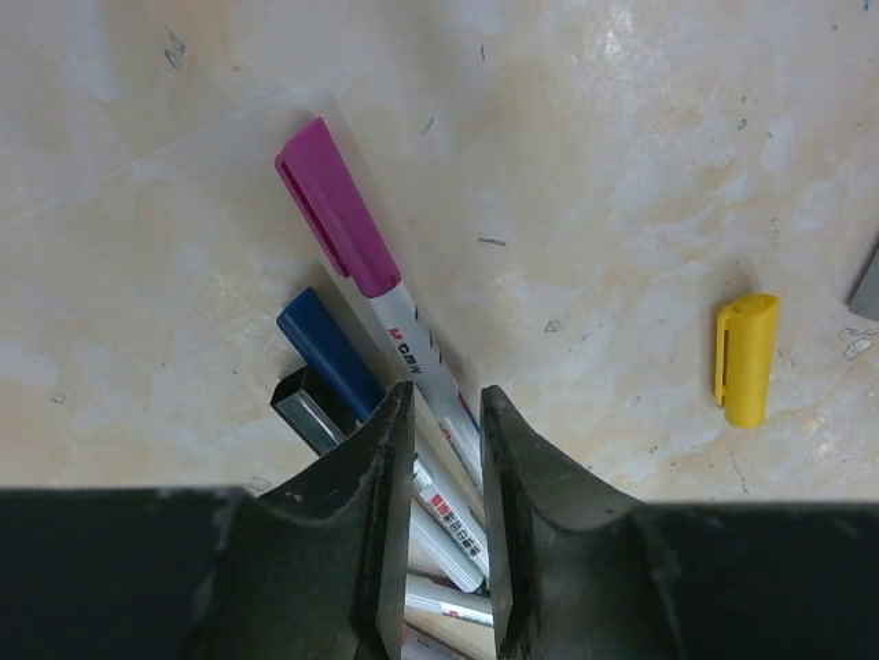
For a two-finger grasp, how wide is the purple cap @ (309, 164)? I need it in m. approximately 0.014 metres
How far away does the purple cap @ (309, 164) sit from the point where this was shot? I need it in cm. approximately 11.9 centimetres
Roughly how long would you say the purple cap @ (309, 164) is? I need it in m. approximately 0.041 metres
